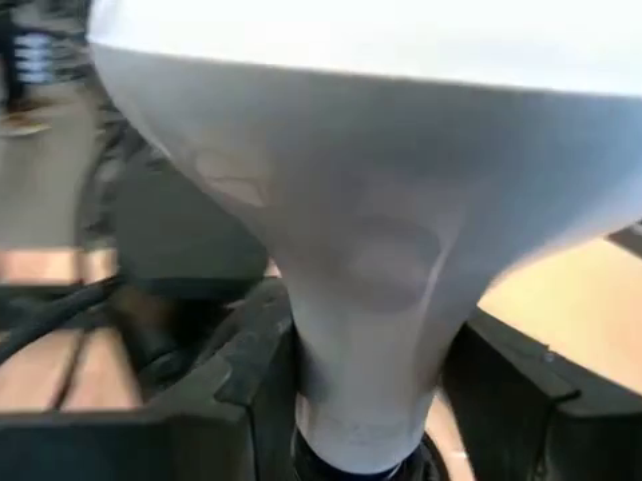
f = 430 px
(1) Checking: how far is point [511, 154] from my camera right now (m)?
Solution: Around 0.045 m
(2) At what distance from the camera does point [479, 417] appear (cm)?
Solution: Around 8.1 cm
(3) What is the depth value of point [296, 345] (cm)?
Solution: Around 8.7 cm
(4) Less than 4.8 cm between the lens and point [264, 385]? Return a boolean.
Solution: False
